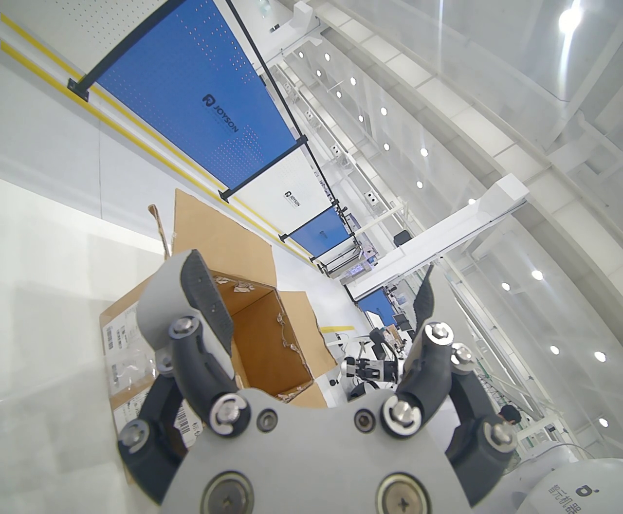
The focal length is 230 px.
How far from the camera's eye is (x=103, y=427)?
0.890 feet

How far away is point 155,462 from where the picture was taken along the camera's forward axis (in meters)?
0.062

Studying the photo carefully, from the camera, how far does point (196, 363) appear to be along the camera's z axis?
7.1cm

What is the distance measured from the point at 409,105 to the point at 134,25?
6.173 meters

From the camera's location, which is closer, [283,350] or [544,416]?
[283,350]

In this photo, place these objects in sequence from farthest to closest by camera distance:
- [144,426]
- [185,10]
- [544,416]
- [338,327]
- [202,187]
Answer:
[544,416]
[338,327]
[202,187]
[185,10]
[144,426]

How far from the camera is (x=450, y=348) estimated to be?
0.257ft

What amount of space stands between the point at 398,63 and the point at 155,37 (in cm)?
603.1

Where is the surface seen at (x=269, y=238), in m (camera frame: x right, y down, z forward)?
(-0.652, -0.278, 3.377)

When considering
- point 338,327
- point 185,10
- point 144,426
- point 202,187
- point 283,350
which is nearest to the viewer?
point 144,426

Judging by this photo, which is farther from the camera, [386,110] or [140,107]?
[386,110]

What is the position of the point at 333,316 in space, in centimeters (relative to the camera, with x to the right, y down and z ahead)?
(32.8, 103.6, 407.1)

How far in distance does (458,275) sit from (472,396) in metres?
7.551

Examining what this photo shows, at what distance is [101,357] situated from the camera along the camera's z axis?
0.315m

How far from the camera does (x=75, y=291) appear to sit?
12.97 inches

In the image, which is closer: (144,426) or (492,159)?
(144,426)

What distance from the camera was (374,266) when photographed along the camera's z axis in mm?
5731

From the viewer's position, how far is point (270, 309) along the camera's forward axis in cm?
54.5

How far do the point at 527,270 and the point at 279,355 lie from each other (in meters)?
6.575

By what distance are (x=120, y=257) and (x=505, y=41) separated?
6147 millimetres

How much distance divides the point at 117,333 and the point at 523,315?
25.170ft

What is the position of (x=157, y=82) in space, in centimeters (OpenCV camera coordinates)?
(-113.0, -125.3, 156.6)

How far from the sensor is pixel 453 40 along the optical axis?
4.308m
